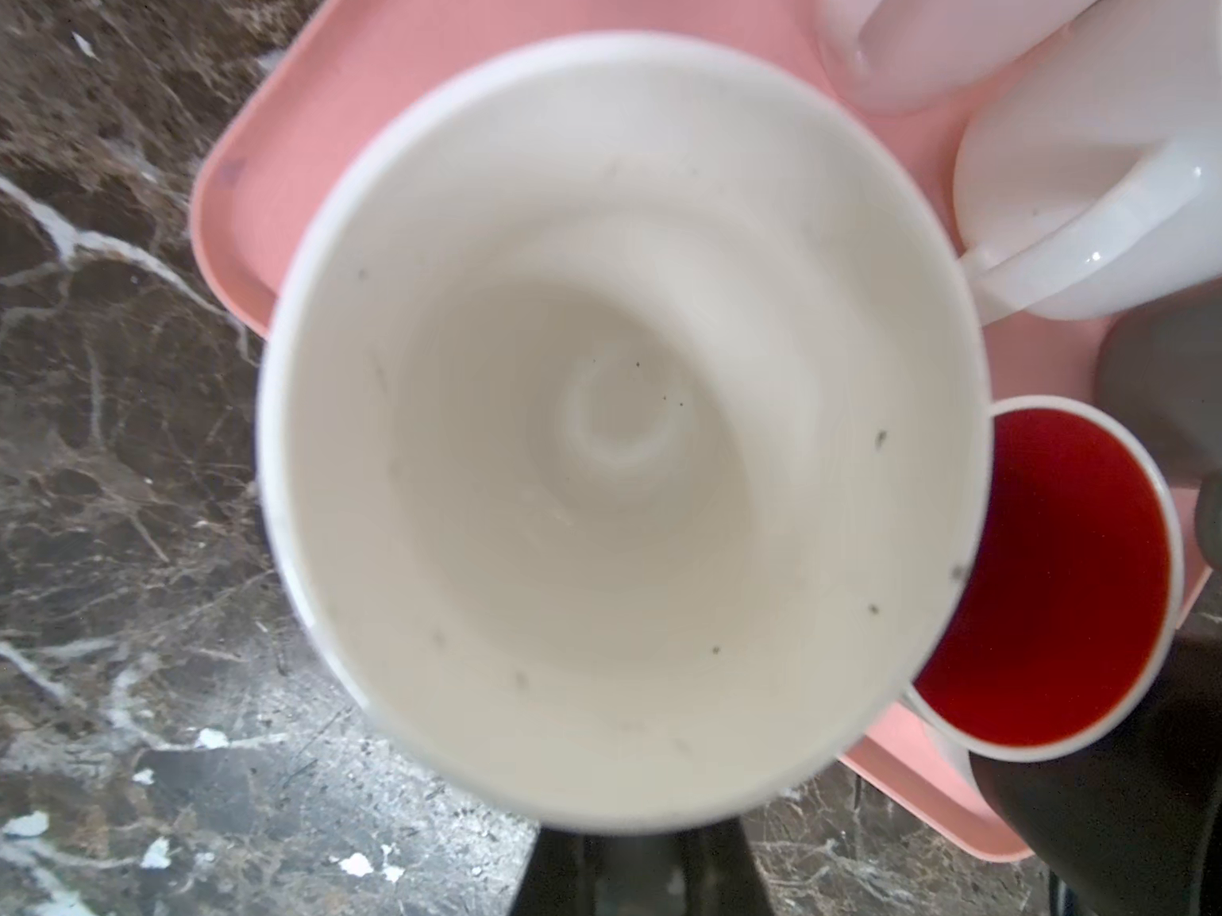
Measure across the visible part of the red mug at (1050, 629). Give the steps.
True size ≈ 8.2 cm
Opposite edges: (1011, 761), (1113, 420)
Size in pixels = √((1113 − 1011)² + (761 − 420)²) = 356 px
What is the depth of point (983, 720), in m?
0.14
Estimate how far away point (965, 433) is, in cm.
6.8
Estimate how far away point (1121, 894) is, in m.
0.13
